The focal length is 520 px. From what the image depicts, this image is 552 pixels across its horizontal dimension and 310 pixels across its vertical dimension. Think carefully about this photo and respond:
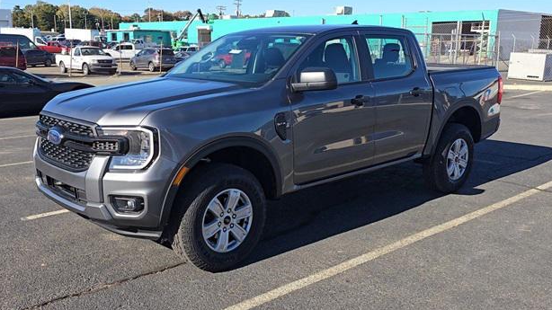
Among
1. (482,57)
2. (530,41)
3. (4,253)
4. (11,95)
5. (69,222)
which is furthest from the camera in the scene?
(530,41)

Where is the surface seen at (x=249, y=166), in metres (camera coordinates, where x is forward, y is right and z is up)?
(4.31, -0.22, -0.10)

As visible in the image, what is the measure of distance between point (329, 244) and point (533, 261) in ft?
5.48

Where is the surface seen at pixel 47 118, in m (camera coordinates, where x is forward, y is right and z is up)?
(4.15, -1.84, 0.30)

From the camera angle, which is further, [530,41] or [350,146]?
[530,41]

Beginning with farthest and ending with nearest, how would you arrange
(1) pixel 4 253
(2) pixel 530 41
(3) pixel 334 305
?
(2) pixel 530 41 → (1) pixel 4 253 → (3) pixel 334 305

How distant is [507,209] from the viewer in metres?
5.57

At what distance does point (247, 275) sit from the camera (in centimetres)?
392

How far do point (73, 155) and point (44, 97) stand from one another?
34.4 feet

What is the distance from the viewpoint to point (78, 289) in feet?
11.9

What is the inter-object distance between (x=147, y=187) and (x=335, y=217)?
235 cm

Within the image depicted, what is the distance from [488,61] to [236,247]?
99.9 feet

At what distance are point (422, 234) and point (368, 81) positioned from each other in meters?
1.53

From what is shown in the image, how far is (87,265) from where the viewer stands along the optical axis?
4019 millimetres

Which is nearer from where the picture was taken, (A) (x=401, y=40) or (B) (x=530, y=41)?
(A) (x=401, y=40)

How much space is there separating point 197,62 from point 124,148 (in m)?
1.93

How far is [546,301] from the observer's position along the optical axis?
359 cm

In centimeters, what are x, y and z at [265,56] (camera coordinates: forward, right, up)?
(466, -9, 89)

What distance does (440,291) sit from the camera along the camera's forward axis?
3.69 metres

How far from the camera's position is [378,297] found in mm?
3582

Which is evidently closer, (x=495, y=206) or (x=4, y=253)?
(x=4, y=253)

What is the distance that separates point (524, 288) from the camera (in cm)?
377

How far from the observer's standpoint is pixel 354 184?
649 cm
